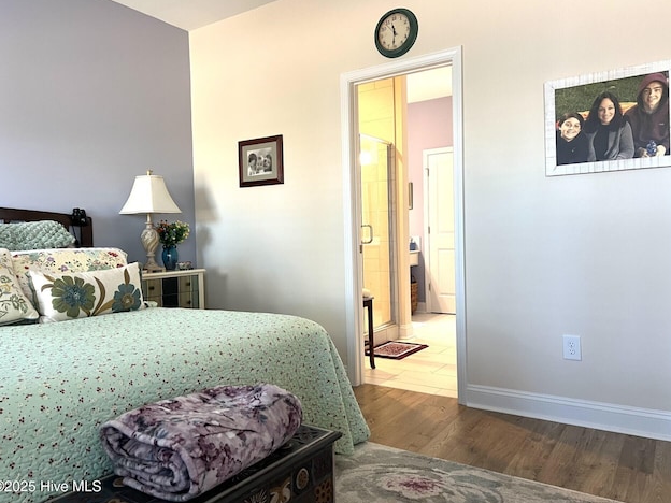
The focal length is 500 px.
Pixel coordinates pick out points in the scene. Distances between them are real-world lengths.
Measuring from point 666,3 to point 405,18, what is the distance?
1358mm

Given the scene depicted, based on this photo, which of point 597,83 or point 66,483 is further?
point 597,83

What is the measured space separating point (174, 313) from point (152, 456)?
1338 millimetres

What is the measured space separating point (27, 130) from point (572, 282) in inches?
131

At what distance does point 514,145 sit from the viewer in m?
2.78

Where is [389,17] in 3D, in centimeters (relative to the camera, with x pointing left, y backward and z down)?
(-34, -315, -146)

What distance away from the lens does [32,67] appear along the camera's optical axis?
3176 mm

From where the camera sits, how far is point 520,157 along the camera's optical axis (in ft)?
9.07

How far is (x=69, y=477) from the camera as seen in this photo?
124 cm

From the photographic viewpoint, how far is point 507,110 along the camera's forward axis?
9.17ft

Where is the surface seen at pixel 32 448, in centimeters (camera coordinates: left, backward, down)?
(71, -119, 47)

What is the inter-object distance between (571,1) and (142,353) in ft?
8.59

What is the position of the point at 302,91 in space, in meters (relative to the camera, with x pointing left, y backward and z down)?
(0.23, -3.57, -1.13)

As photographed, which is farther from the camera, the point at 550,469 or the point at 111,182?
the point at 111,182

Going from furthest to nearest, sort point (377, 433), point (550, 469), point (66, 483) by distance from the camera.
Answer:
point (377, 433) → point (550, 469) → point (66, 483)

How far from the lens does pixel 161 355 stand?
1.62 meters

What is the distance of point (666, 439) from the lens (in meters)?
2.41

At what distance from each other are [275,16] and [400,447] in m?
3.03

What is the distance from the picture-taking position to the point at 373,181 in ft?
15.5

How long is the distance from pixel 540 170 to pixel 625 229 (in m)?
0.51

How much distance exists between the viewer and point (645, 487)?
1.99 meters

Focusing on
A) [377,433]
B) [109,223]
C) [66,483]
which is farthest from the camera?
[109,223]

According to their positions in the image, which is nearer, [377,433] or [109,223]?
[377,433]
